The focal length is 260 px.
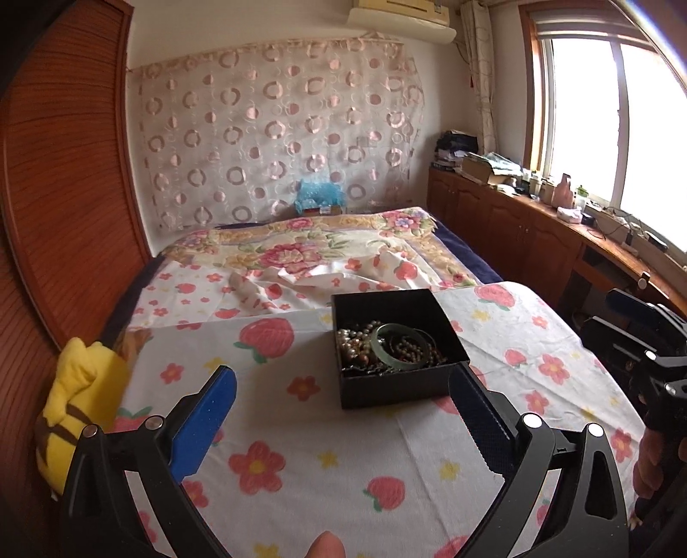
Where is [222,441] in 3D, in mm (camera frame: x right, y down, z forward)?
(-120, 149, 212)

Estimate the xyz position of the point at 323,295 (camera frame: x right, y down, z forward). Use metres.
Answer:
(-0.062, 0.011, 0.858)

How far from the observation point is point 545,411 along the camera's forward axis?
220mm

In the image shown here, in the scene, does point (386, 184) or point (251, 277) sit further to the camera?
point (386, 184)

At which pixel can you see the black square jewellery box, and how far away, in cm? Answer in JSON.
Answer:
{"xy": [396, 388], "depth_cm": 23.5}

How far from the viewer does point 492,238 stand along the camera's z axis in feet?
4.980

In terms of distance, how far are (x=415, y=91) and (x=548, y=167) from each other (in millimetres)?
1200

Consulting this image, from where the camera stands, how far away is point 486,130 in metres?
1.561

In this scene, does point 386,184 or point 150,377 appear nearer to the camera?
point 150,377

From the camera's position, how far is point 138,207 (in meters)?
1.588

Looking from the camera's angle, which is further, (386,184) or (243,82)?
(386,184)

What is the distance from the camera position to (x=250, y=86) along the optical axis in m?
1.387

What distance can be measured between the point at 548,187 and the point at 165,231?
2851mm

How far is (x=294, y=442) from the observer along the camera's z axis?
0.720 ft

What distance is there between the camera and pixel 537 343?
31.0cm

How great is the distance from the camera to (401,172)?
2004mm

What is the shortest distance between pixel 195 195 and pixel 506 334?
213.5 centimetres

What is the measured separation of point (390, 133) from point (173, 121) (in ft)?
5.556

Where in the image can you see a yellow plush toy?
(81,412)
